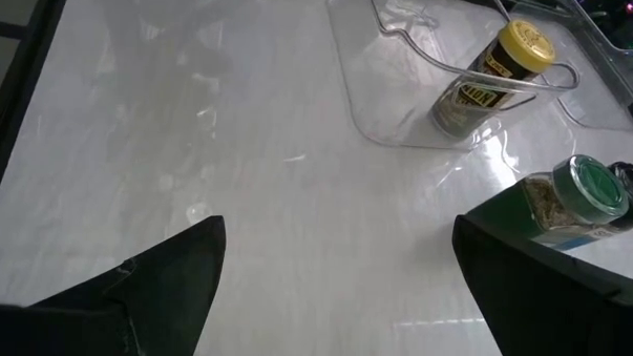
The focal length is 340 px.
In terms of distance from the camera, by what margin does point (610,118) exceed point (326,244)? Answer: Point (610,118) is 22.8 cm farther back.
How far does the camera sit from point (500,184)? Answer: About 34.8 cm from the camera.
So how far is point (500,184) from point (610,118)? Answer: Close to 28.5 cm.
